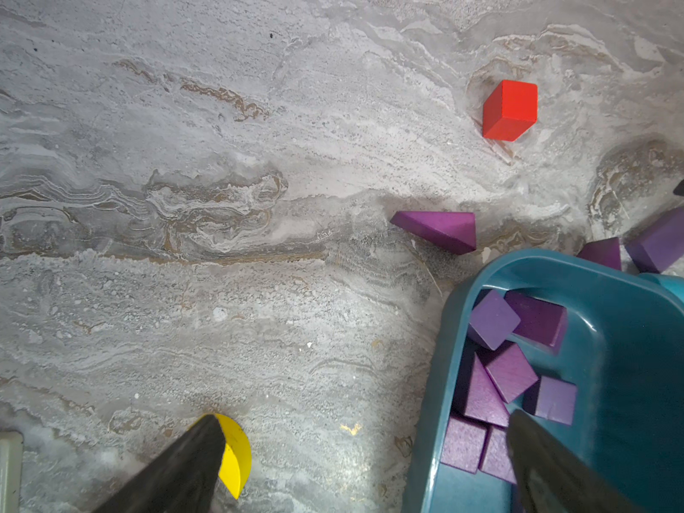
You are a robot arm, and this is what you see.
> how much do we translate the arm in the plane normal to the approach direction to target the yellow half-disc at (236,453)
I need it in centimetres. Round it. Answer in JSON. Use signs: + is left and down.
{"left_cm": 8, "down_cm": 10}
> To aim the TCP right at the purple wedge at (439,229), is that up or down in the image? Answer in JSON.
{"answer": "up"}
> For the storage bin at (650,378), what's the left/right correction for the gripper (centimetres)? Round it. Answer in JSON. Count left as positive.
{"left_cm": -20}
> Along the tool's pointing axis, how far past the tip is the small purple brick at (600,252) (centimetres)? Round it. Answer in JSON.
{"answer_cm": 14}
